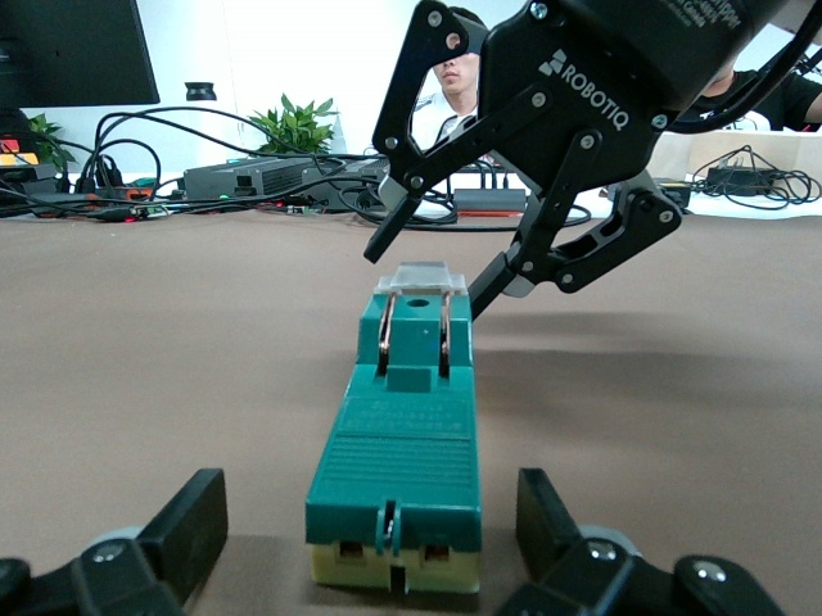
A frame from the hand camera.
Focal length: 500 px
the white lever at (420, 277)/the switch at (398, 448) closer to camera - The switch
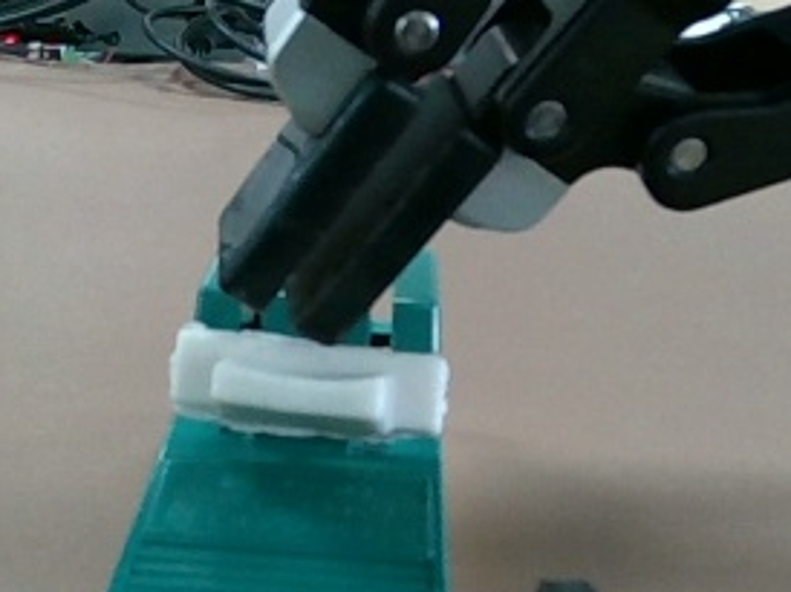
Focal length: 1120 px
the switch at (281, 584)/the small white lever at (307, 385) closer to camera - The switch
